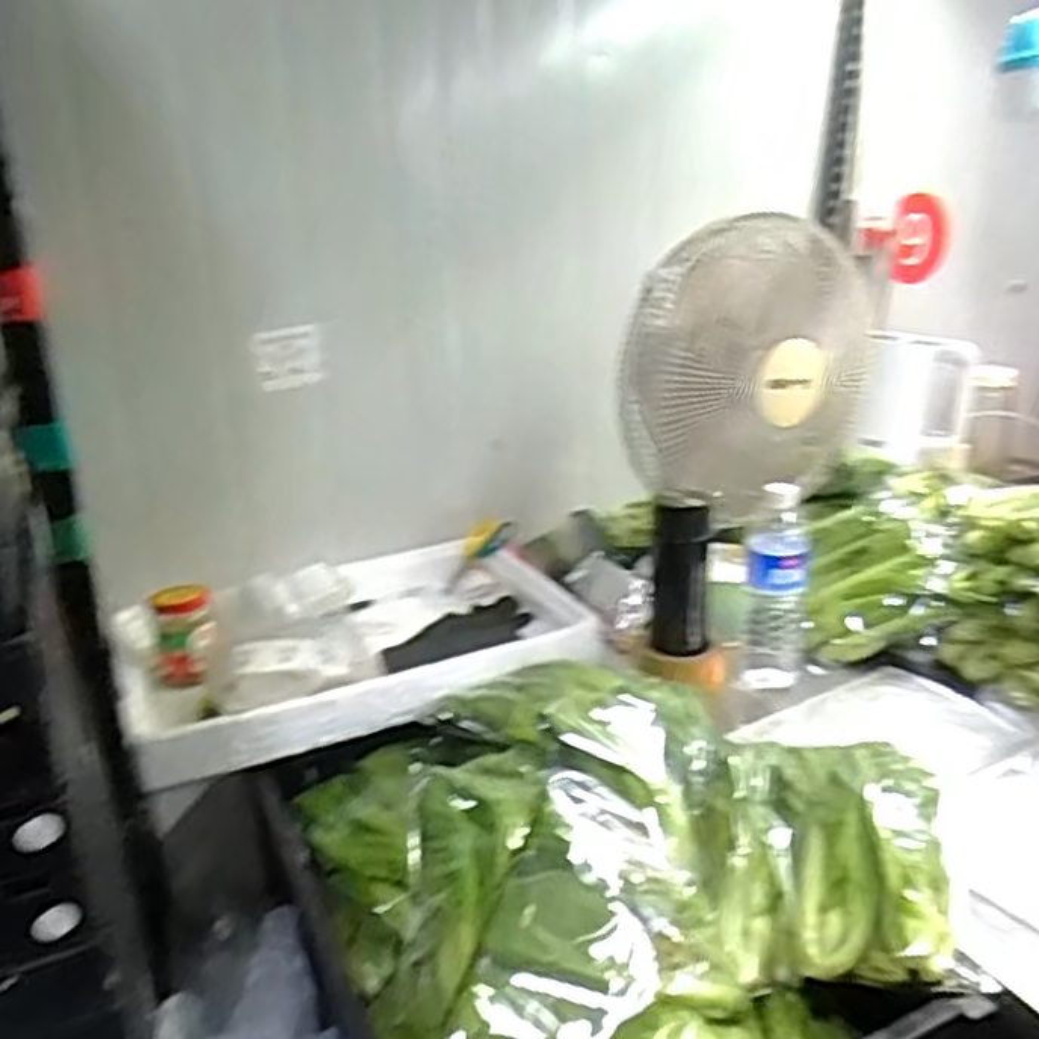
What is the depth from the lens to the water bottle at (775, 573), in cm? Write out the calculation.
Edges: (779, 482), (771, 691)
Physical size across the line of sight: about 23.5 cm
Size in pixels = sqrt((779 - 771)^2 + (691 - 482)^2) = 209 px
Focal length: about 950 px
Distance = focal length * physical size / size in pixels = 950 * 23.5 / 209 = 106.8 cm
